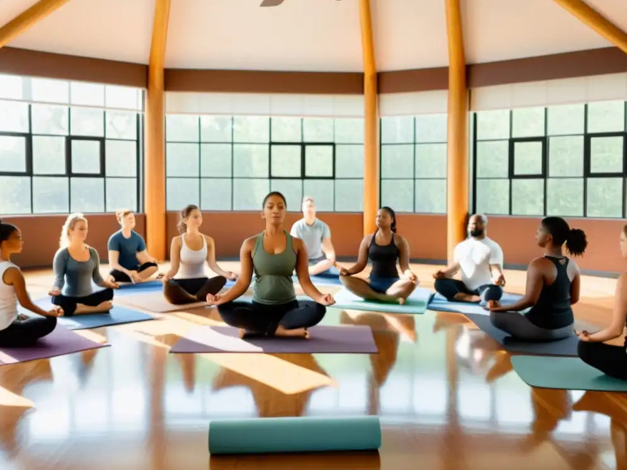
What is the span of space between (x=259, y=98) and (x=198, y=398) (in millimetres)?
6994

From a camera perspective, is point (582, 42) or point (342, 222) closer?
point (582, 42)

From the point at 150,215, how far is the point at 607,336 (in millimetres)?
7273

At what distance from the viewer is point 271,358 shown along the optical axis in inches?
171

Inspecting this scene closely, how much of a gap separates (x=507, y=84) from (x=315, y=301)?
5.38 m

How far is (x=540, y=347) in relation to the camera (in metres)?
4.66

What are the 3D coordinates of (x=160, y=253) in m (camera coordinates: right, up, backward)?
(-2.22, -0.27, -9.90)

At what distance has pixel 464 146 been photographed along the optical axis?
360 inches

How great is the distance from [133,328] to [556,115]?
255 inches

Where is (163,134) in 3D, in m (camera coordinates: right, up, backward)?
(-2.13, 1.43, -9.73)

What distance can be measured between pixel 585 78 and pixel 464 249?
3.39 metres

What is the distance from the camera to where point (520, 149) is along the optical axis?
919cm

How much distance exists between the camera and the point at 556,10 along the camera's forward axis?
26.6 ft

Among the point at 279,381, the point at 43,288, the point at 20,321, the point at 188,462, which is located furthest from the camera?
the point at 43,288

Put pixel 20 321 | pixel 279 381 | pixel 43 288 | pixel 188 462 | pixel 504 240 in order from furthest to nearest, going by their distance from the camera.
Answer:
pixel 504 240, pixel 43 288, pixel 20 321, pixel 279 381, pixel 188 462

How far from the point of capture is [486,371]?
4092 mm

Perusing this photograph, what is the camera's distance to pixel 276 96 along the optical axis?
9.94 meters

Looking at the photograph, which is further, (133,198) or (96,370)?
(133,198)

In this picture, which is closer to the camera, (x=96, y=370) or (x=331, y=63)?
(x=96, y=370)

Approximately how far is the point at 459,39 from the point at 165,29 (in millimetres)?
3900

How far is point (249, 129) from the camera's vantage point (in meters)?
13.1

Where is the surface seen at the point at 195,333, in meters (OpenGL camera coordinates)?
(-0.88, -0.74, -5.11)

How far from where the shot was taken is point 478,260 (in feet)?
20.7
